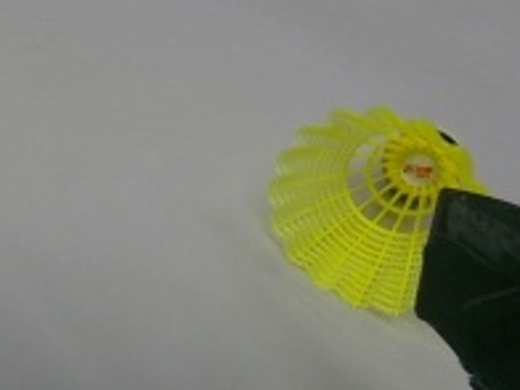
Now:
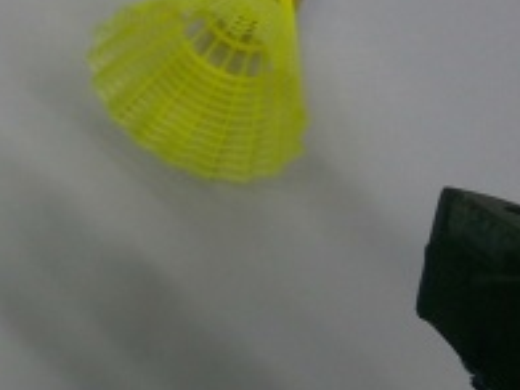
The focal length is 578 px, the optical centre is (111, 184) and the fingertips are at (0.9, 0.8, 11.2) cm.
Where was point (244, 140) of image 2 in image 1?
[397, 281]
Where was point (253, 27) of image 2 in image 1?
[417, 199]
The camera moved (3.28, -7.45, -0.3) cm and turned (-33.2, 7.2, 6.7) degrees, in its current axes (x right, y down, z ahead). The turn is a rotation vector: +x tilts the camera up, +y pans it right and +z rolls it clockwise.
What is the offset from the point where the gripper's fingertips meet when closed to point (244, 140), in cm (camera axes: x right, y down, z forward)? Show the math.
In image 1: (397, 281)
Lens distortion: small
With the camera's turn undone = (397, 281) rotated by (33.2, -7.2, -6.7) degrees = (320, -98)
Parallax in y = -98 − 140 = -238 px
Pixels from centre = -98 − 184 = -282 px
Depth = (focal length × move down − pixels from centre × move ahead) ÷ parallax = (578 × (-7.45) − (-282) × (-0.3)) ÷ (-238) = (-4306.1 − 84.6) ÷ (-238) = -4390.7 ÷ (-238) = 18.4 cm
Right of the camera = (x − centre x) × depth ÷ focal length = (244 − 111) × 18.4 ÷ 578 = 4.2 cm
Down from the camera = (y − centre y) × depth ÷ focal length = (140 − 184) × 18.4 ÷ 578 = -1.4 cm
Offset = (right, down, depth) − fingertips = (4.2, -1.4, 18.4) − (0.9, 0.8, 11.2) = (3.3, -2.2, 7.2) cm
Would closing now pinch that exact spot? no
